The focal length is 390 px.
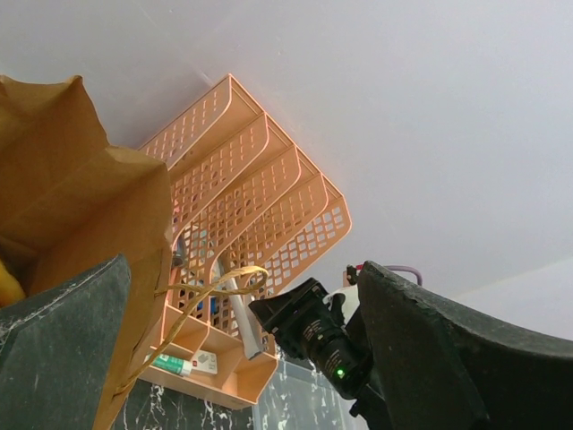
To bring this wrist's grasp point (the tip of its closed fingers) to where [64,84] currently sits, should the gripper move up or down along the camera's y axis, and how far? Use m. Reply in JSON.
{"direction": "up", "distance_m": 0.115}

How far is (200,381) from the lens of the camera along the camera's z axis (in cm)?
56.0

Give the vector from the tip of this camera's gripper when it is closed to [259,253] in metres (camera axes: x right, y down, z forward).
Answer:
(-0.032, 0.049, 0.538)

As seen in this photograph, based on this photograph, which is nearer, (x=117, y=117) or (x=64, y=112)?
(x=64, y=112)

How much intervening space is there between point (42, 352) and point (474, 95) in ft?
2.244

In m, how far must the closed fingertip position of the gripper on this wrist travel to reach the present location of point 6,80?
0.199

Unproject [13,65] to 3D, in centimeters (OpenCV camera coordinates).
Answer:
(-38.9, -21.4, 51.3)

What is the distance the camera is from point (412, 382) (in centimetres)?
10.2

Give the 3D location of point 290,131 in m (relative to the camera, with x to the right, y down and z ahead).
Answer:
(0.005, -0.138, 0.644)

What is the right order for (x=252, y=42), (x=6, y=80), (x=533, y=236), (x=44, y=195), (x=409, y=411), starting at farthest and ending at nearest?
(x=533, y=236), (x=252, y=42), (x=44, y=195), (x=6, y=80), (x=409, y=411)

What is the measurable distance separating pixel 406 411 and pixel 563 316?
3.015ft

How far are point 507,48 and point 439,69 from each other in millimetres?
93

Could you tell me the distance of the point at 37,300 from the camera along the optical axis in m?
0.095

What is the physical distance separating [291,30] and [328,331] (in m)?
0.405

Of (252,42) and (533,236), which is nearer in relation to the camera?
(252,42)

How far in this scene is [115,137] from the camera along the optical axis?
0.613 meters

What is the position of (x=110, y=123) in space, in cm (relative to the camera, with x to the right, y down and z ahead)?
(-28.2, -14.7, 59.5)

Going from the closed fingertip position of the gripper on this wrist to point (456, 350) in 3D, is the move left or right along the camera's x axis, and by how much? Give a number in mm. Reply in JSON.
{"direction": "right", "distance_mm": 52}

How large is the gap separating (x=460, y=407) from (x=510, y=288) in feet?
3.229

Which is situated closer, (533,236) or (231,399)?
(231,399)

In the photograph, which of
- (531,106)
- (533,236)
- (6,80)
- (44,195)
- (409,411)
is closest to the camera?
(409,411)

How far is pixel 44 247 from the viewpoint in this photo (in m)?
0.387

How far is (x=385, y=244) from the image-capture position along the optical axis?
0.858 meters

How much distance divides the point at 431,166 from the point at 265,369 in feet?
1.503

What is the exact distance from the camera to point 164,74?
554 mm

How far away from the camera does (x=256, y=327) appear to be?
1.977 feet

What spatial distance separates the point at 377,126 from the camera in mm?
654
